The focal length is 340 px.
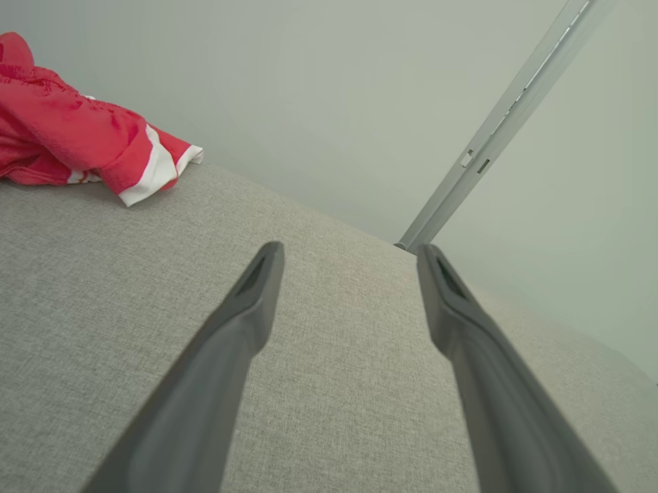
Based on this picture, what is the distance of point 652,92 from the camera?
0.605 metres

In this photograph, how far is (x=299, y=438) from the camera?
205mm

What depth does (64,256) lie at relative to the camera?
8.94 inches

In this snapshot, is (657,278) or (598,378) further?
(657,278)

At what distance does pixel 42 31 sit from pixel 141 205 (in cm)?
60.6

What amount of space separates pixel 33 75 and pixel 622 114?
0.932 metres

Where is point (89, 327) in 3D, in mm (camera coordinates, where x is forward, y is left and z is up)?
(199, 142, -48)

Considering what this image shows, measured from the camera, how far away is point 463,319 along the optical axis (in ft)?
0.254

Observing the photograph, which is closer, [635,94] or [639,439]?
[639,439]

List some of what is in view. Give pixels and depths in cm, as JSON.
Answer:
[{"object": "garment", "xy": [14, 130], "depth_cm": 22.8}]

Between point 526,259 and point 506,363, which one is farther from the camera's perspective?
point 526,259

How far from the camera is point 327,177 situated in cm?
72.9

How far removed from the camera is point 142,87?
649 millimetres

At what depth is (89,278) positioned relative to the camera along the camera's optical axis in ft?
0.730

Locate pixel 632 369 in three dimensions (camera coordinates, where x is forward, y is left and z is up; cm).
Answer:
(55.6, -52.6, -21.4)

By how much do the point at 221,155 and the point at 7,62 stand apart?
431 mm

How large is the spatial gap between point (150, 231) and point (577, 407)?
1.544ft

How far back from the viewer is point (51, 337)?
7.35 inches
